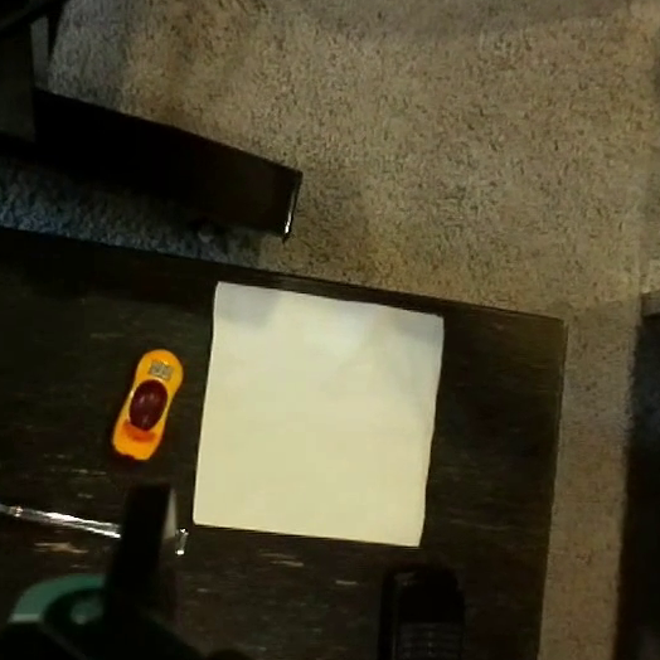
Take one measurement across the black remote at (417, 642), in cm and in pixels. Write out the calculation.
Actual span ≈ 5.7 cm
Edge pixels: (381, 642), (463, 644)
Span in the image = √((463 - 381)² + (644 - 642)²) = 82 px
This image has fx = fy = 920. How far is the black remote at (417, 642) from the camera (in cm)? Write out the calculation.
Distance = focal length × actual span / span in the image = 920 × 5.7 / 82 = 64.0 cm
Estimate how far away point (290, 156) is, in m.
1.087
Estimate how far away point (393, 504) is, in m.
0.654
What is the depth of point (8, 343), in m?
0.609
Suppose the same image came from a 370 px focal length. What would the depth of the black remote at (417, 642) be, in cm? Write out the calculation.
Distance = focal length × actual span / span in the image = 370 × 5.7 / 82 = 25.7 cm
